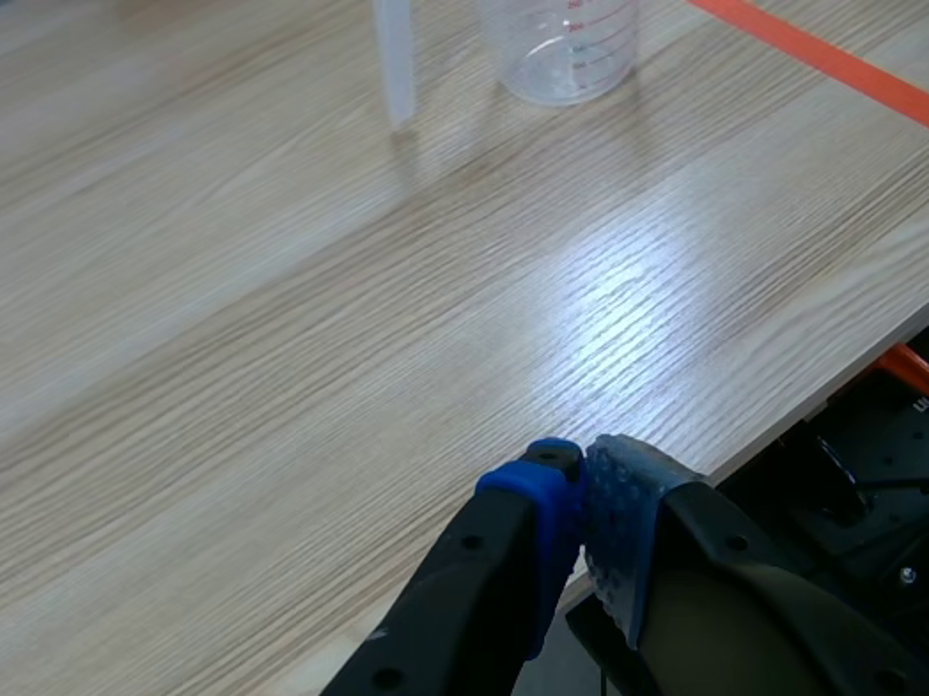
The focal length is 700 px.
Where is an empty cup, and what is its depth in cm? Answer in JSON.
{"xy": [568, 39], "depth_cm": 32.1}
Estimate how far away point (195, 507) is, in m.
0.270
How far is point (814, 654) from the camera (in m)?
0.069
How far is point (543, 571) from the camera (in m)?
0.109
